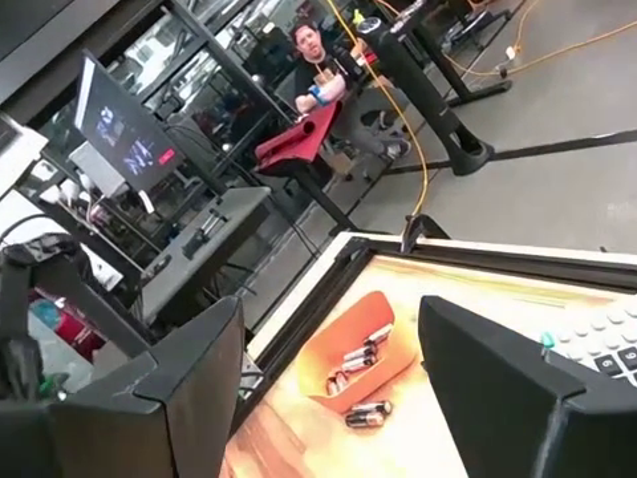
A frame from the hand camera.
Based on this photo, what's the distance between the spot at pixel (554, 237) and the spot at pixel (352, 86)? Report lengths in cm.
roughly 155 cm
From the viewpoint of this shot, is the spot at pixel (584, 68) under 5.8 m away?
yes
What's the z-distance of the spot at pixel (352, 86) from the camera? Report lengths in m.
roughly 2.75 m
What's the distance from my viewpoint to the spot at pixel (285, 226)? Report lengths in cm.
roughly 416 cm
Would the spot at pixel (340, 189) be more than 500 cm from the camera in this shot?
no
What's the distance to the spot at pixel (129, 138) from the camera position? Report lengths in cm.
roughly 118 cm
